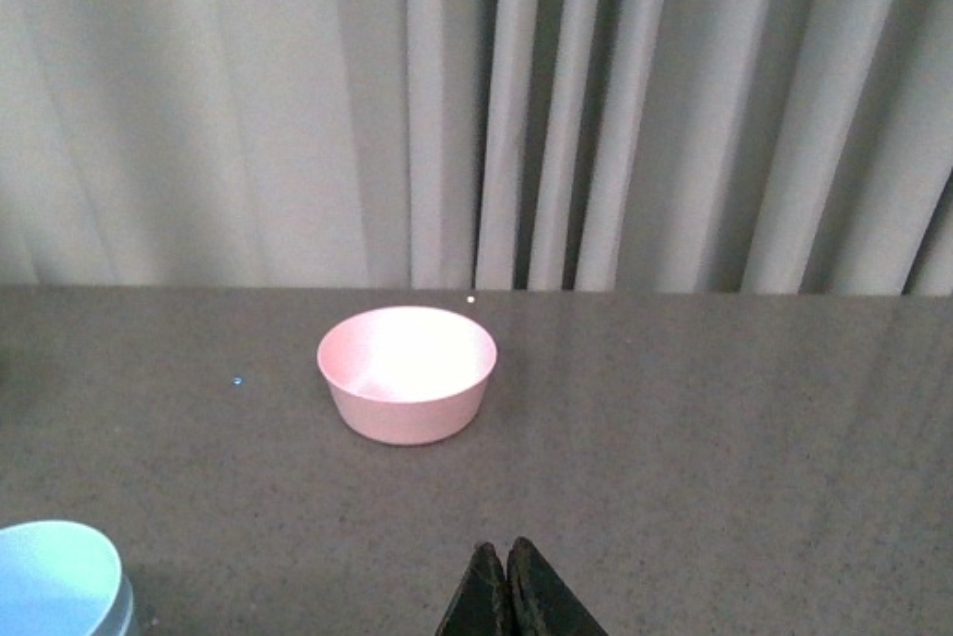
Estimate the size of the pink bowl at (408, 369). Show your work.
Physical size ≈ 11.1 cm
Edge pixels: (325, 376), (487, 376)
Size in pixels = 487 − 325 = 162 px
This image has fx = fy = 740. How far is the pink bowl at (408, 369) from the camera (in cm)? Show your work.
Distance = focal length × physical size ÷ size in pixels = 740 × 11.1 ÷ 162 = 50.7 cm
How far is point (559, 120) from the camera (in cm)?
58.2
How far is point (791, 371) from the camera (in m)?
0.560
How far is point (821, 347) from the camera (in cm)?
58.9
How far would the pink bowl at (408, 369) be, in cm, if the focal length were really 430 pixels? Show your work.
Distance = focal length × physical size ÷ size in pixels = 430 × 11.1 ÷ 162 = 29.5 cm
